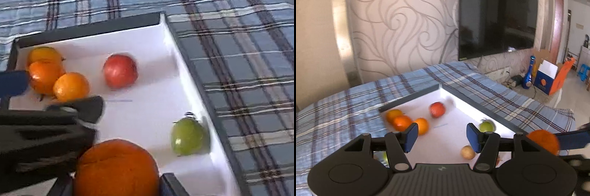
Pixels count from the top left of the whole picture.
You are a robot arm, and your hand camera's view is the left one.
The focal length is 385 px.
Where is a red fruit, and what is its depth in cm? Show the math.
Pixel: (121, 70)
Edges: (102, 74), (137, 68)
Apparent span = sqrt((137 - 102)^2 + (74 - 68)^2) = 36 px
Physical span: about 3.4 cm
Distance from the camera = focal length * physical span / apparent span = 385 * 3.4 / 36 = 36.4 cm
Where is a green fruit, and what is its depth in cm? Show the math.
Pixel: (187, 135)
Edges: (176, 121), (198, 152)
Apparent span = sqrt((198 - 176)^2 + (152 - 121)^2) = 38 px
Physical span: about 3.0 cm
Distance from the camera = focal length * physical span / apparent span = 385 * 3.0 / 38 = 30.4 cm
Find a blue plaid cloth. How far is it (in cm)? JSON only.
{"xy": [288, 92], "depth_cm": 35.2}
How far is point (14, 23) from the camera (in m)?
0.53
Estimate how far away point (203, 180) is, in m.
0.28
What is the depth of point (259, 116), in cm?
33.3
